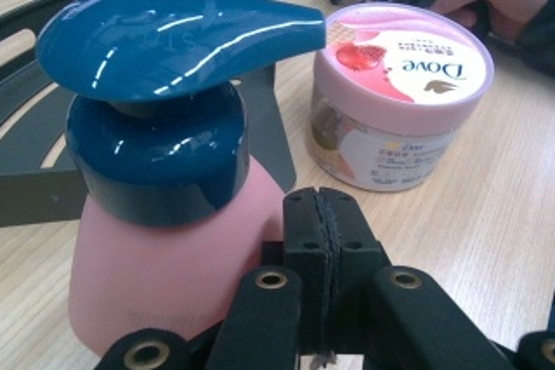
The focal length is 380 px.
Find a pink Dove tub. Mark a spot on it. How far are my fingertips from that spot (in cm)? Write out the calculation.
Where the fingertips would meet: at (313, 233), depth ~ 11.4 cm
Pink Dove tub: at (401, 65), depth ~ 19.6 cm
Forward = object depth - fingertip depth = 19.6 - 11.4 = 8.2 cm
Right of the fingertips ~ 5.3 cm
Down from the fingertips ~ -8.2 cm
Distance = sqrt(forward**2 + right**2 + down**2) = sqrt(8.2**2 + 5.3**2 + (-8.2)**2) = 12.8 cm
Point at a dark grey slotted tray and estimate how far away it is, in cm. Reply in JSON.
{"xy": [16, 193], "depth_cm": 18.5}
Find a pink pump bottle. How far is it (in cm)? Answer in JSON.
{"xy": [136, 275], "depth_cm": 9.3}
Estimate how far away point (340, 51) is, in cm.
19.9
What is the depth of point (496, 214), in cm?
23.4
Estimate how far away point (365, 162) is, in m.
0.215
